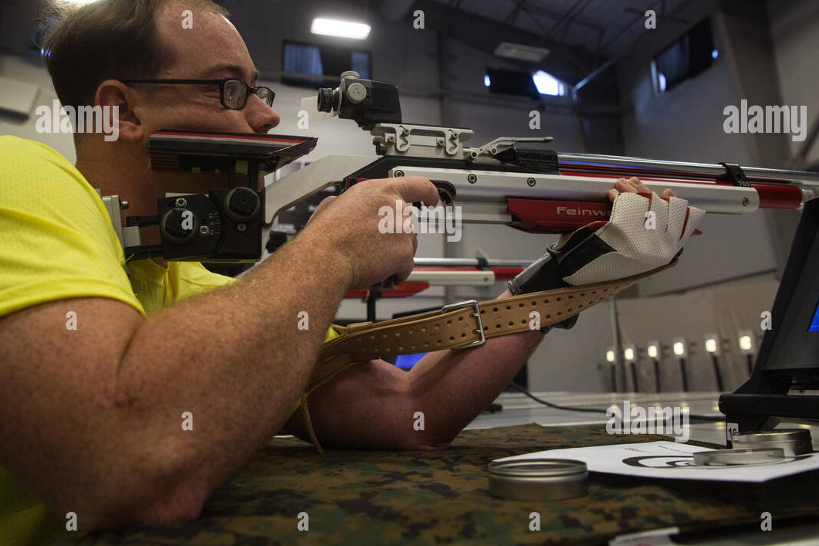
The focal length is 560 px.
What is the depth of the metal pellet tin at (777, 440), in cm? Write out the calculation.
Endpoints: (731, 442), (812, 442)
True size: about 8.9 cm
Size in pixels = 812 - 731 = 81 px
Distance = focal length * true size / size in pixels = 560 * 8.9 / 81 = 61.5 cm
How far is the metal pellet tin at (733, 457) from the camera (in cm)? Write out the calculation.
Endpoints: (693, 457), (786, 456)
True size: about 9.0 cm
Size in pixels = sqrt((786 - 693)^2 + (457 - 456)^2) = 93 px
Distance = focal length * true size / size in pixels = 560 * 9.0 / 93 = 54.2 cm
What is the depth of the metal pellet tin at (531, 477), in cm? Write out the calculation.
Endpoints: (488, 480), (587, 480)
True size: about 8.7 cm
Size in pixels = 587 - 488 = 99 px
Distance = focal length * true size / size in pixels = 560 * 8.7 / 99 = 49.2 cm
